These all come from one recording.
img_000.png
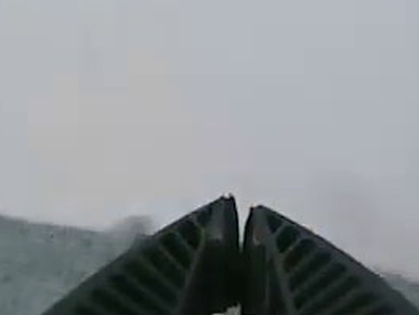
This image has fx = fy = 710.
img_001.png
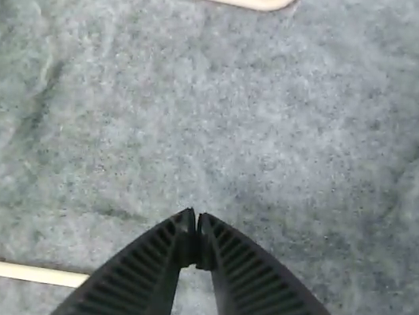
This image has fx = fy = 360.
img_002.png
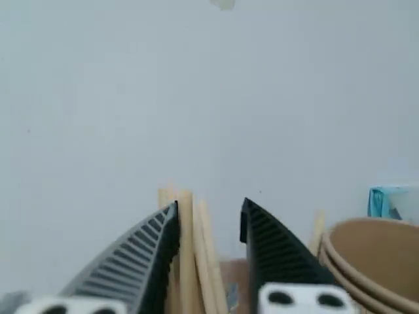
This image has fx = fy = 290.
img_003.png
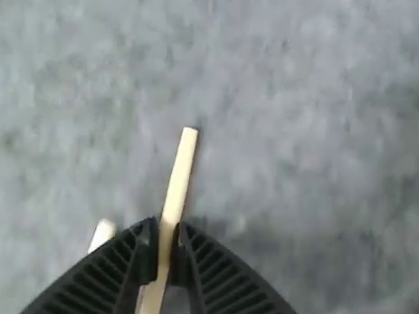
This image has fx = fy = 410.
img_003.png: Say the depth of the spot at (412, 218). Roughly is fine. It's 0.13 meters away.
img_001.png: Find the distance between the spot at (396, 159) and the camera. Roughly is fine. The depth is 0.15 meters.
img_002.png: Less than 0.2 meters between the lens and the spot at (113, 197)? no
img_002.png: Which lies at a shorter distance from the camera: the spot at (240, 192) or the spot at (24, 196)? It looks like the spot at (24, 196) is nearer.
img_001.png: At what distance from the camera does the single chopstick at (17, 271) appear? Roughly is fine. Maybe 0.16 meters.
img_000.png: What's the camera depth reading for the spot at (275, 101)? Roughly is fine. Estimated at 0.44 meters.
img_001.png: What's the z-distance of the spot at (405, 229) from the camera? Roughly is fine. Estimated at 0.14 meters.
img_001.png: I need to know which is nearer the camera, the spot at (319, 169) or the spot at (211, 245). the spot at (211, 245)
